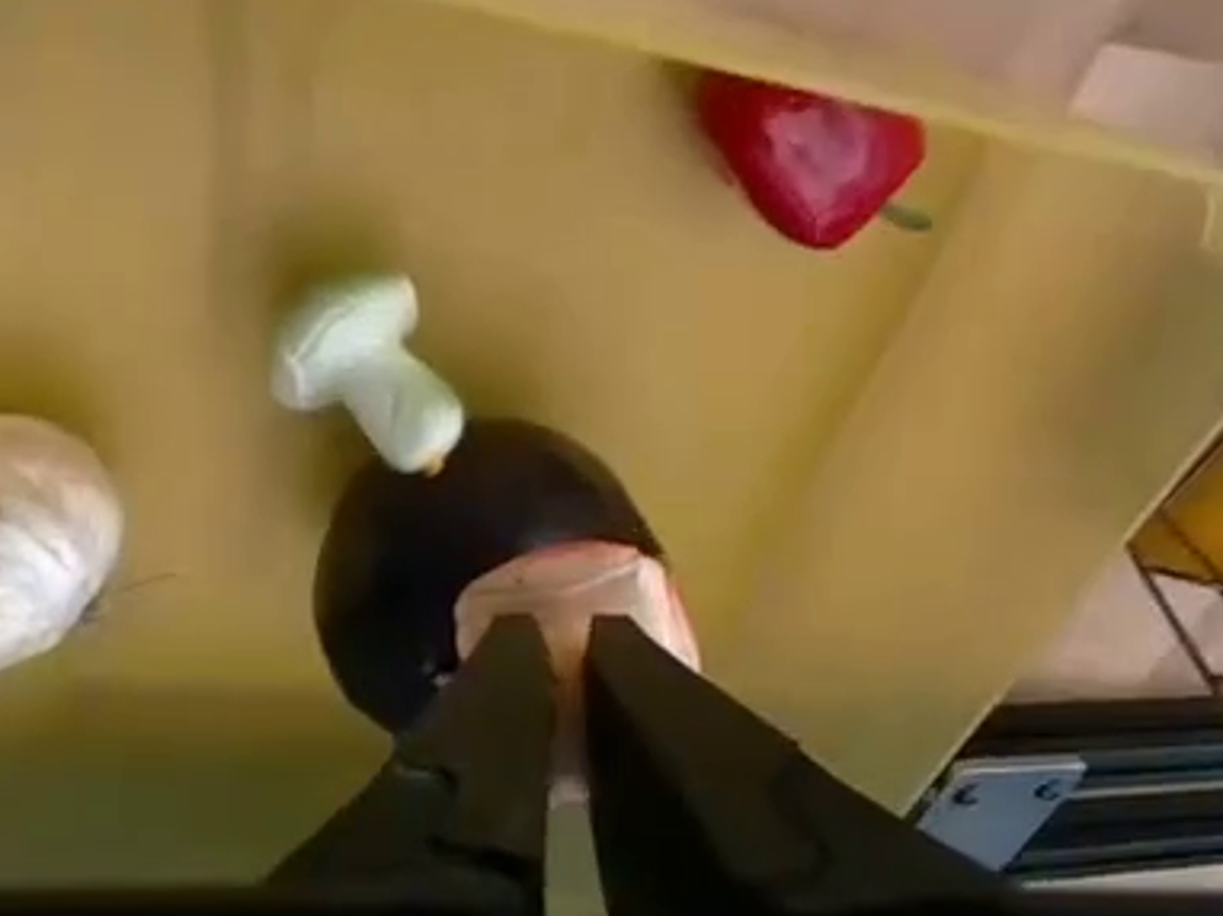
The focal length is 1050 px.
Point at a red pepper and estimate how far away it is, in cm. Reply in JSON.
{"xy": [811, 152], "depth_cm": 17.3}
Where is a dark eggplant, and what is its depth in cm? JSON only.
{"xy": [421, 555], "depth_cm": 19.8}
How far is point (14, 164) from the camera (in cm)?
17.0
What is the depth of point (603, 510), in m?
0.198
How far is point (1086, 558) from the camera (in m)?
0.185
